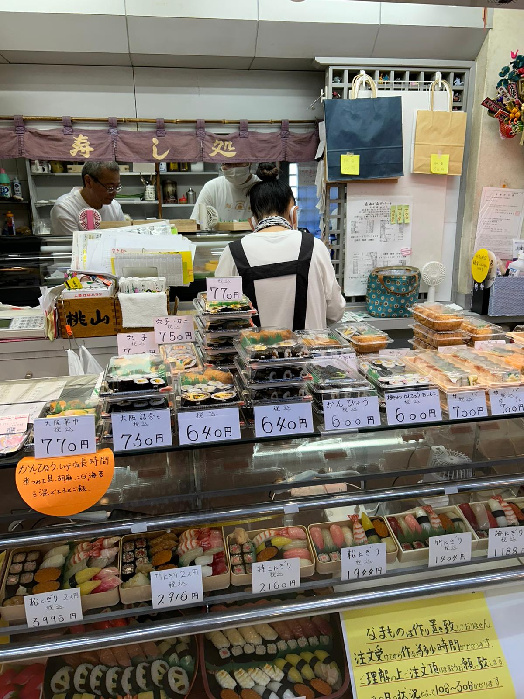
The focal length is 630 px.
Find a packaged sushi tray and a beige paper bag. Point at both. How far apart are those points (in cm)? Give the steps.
Packaged sushi tray: at (172, 558), depth ≈ 130.9 cm
Beige paper bag: at (439, 136), depth ≈ 284.0 cm
Offset in the image plane ≈ 171.2 cm
Depth offset = 284.0 - 130.9 = 153.1 cm
Straight-line distance = sqrt(offset in the image plane^2 + depth offset^2) = sqrt(171.2^2 + 153.1^2) = 229.7 cm
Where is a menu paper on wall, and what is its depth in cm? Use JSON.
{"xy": [373, 237], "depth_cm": 297.2}
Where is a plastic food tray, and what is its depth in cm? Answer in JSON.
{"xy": [146, 590], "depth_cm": 123.8}
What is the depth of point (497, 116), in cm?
272.3
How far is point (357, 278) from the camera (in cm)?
301.9
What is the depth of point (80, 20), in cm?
258.6
